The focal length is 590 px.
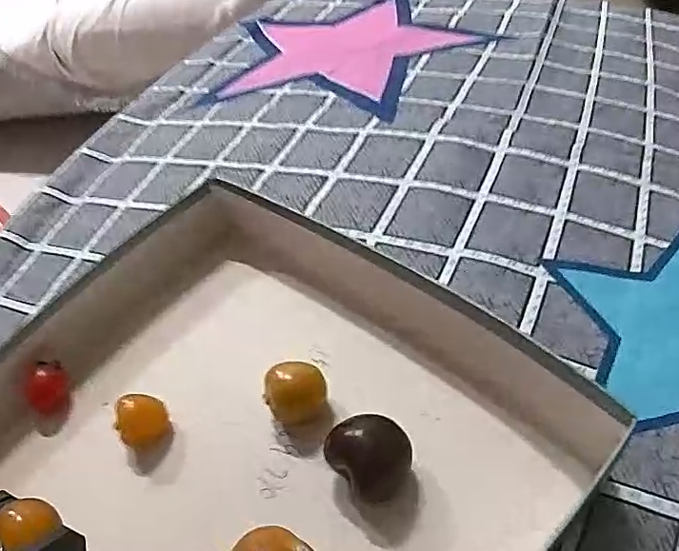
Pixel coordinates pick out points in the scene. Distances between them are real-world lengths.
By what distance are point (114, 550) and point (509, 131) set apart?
0.950 ft

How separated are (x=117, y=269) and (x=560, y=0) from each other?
44.7 cm

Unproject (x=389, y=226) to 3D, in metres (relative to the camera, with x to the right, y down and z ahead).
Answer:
(0.024, -0.023, 0.278)

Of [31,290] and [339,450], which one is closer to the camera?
[339,450]

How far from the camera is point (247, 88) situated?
16.26 inches

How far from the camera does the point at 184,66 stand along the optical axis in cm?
45.7

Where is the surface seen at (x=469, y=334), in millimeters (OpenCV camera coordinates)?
(45, 19, 200)

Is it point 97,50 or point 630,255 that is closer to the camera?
point 630,255

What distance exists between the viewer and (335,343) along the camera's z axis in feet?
0.75

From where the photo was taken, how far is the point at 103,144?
0.39 meters

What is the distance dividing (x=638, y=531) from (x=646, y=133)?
0.24 m

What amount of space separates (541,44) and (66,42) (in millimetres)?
1211

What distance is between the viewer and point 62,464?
0.689 ft

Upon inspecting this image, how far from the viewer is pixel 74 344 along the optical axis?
245 millimetres

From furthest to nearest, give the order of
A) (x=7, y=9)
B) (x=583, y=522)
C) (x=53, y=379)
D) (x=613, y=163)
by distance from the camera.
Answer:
(x=7, y=9)
(x=613, y=163)
(x=53, y=379)
(x=583, y=522)

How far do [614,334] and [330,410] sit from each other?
0.12 meters

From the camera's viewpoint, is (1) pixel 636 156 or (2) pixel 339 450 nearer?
(2) pixel 339 450

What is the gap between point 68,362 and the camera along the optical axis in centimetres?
24.4

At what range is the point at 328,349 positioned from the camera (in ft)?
0.75

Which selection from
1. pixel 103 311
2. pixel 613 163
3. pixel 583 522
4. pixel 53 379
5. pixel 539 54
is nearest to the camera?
pixel 583 522

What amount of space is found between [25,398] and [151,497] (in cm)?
8.5

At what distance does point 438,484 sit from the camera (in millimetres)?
181

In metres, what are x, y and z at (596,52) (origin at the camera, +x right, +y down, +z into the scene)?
(0.190, -0.178, 0.390)
